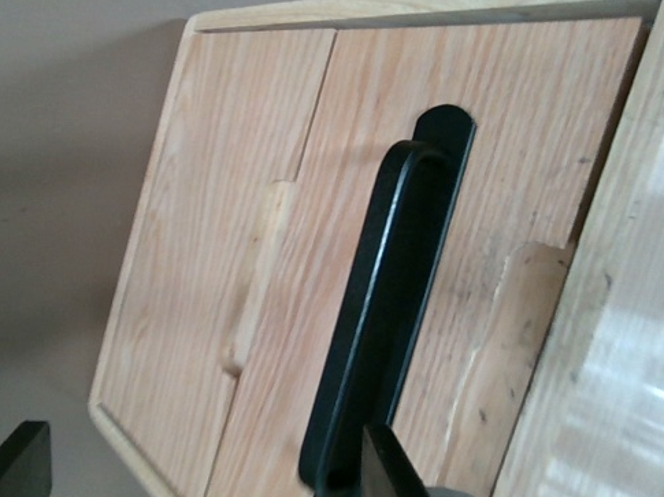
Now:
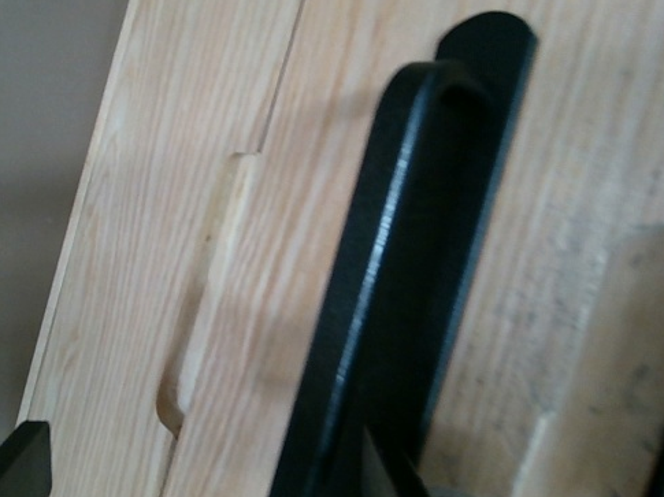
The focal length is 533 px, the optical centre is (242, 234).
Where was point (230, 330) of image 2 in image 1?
[276, 305]
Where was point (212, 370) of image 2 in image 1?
[264, 333]
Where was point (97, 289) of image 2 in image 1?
[163, 277]
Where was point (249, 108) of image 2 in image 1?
[286, 148]
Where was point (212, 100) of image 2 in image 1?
[257, 138]
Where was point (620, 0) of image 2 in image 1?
[520, 108]
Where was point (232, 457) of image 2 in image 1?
[280, 391]
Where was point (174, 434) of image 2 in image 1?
[235, 380]
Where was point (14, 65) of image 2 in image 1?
[94, 103]
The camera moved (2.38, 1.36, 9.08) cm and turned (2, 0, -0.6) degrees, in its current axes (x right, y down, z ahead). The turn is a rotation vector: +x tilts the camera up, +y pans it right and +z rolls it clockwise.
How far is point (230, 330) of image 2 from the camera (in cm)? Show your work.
Match in image 1: (276, 305)
Lens distortion: small
Without the rotation = (276, 305) rotated by (-2, 0, 0.6) degrees = (275, 324)
Disparity in x = 275 − 230 = 45 px
Pixels from centre = 275 − 242 = 33 px
Depth = (focal length × move right − pixels from centre × move ahead) / disparity = (533 × 2.38 − 33 × 9.08) / 45 = (1268.54 − 299.64) / 45 = 968.9 / 45 = 21.5 cm
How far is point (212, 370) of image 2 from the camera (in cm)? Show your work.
Match in image 1: (264, 333)
Lens distortion: small
Without the rotation = (264, 333) rotated by (-2, 0, 0.6) degrees = (263, 353)
Disparity in x = 263 − 212 = 51 px
Pixels from centre = 263 − 242 = 21 px
Depth = (focal length × move right − pixels from centre × move ahead) / disparity = (533 × 2.38 − 21 × 9.08) / 51 = (1268.54 − 190.68) / 51 = 1077.86 / 51 = 21.1 cm
